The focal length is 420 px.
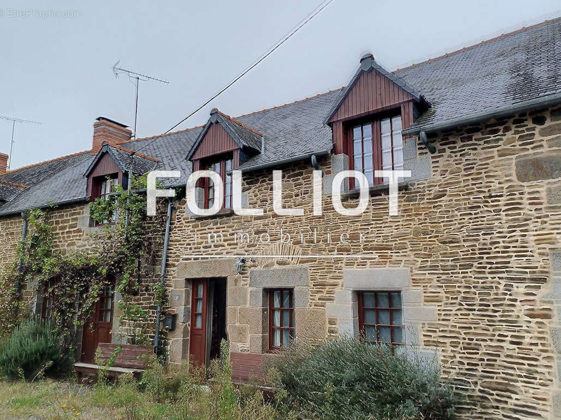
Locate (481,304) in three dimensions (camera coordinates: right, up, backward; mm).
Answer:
(2577, -1219, -5461)

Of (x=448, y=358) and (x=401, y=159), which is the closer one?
(x=448, y=358)

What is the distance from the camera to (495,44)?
8583mm

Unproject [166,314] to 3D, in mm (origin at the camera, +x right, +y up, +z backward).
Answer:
(-2293, -2111, -8530)

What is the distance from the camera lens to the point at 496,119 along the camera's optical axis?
574cm

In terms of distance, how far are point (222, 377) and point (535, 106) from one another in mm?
5205

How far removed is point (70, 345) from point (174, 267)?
3.53 metres

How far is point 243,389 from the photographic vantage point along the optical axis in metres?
6.10

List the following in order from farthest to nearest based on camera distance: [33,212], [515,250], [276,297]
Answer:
[33,212] → [276,297] → [515,250]

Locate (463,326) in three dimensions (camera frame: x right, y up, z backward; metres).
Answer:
(2.38, -1.51, -5.53)

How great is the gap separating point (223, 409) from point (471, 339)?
127 inches

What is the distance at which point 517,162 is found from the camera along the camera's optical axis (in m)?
5.52

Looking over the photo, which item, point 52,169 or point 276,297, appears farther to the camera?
point 52,169

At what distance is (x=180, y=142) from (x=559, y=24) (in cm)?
925

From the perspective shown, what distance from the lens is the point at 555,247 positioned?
5.10m

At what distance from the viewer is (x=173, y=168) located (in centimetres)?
998

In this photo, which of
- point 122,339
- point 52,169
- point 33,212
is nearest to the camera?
point 122,339

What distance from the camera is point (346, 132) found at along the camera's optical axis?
7182 millimetres

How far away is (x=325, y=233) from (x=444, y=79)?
148 inches

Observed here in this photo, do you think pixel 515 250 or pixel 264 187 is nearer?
pixel 515 250

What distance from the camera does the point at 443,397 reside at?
5069mm

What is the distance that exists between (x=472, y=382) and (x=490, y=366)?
0.31 m

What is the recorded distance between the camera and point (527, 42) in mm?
7829
